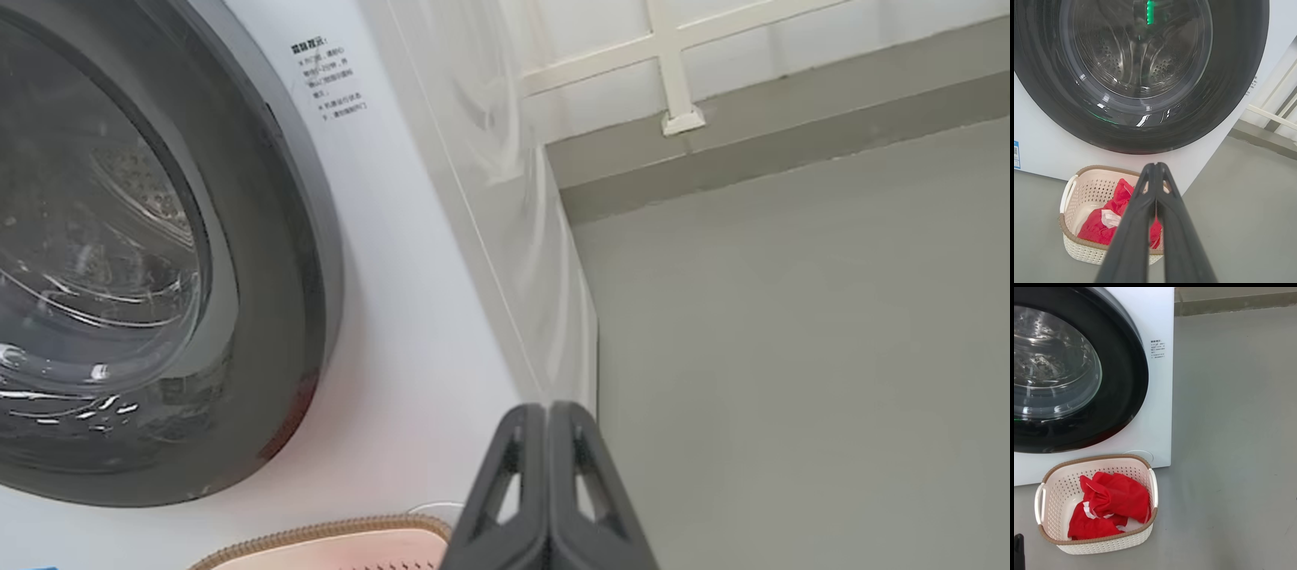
Operator: depth from camera for the surface at (0,475)
Robot: 58.6 centimeters.
Operator: Looking at this photo, is the surface at (350,96) or the surface at (674,176) farther from where the picture was taken?
Robot: The surface at (674,176).
Operator: Between the surface at (939,139) and the surface at (449,387), which is nearer the lens?
Robot: The surface at (449,387).
Operator: What is the direct line distance between the surface at (325,151) and the surface at (449,387)?
Robot: 18.6 centimeters.
Operator: Depth reading at the surface at (325,151)?
Robot: 44.7 centimeters.
Operator: How far is the surface at (285,109) from where the picture was taken?
Robot: 42.3 centimeters.
